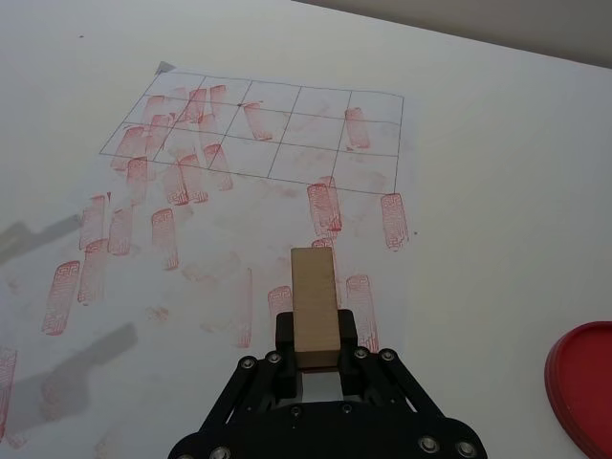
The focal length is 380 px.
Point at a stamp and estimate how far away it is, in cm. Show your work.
Position in the image: (315, 301)
Edges: (313, 248), (318, 368)
Size in the image = √((318 − 313)² + (368 − 248)²) = 120 px
Actual size ≈ 5.2 cm
Distance from the camera = focal length × actual size ÷ size in the image = 380 × 5.2 ÷ 120 = 16.5 cm
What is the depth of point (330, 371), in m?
0.161
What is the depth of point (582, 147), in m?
0.209
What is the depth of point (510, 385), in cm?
15.2
